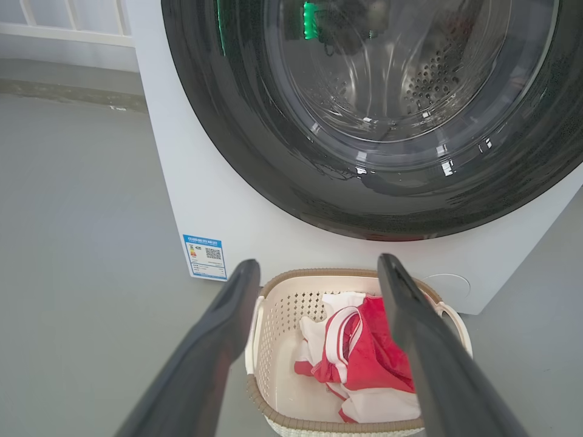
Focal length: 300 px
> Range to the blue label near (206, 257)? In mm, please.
543 millimeters.
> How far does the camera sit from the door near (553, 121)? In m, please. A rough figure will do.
0.27 meters.
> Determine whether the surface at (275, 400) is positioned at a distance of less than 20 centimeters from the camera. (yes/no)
No.
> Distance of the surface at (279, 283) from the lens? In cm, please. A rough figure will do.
45 centimeters.
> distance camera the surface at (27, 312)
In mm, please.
538 millimeters.
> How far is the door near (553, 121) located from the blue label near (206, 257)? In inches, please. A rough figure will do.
21 inches.
